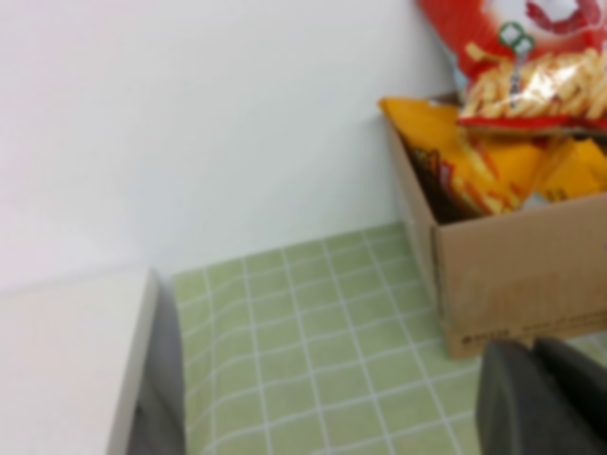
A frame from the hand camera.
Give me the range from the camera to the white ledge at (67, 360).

Around 617mm.

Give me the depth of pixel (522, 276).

Around 462mm.

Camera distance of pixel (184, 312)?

Around 699mm.

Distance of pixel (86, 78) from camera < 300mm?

No.

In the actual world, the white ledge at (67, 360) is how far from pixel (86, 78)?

Around 296mm.

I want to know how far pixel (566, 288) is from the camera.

Around 477mm.

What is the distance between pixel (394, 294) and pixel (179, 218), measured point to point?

Around 273mm.

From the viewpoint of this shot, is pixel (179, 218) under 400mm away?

No.

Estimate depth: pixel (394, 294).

Around 627mm.

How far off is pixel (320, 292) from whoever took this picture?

Around 656mm.

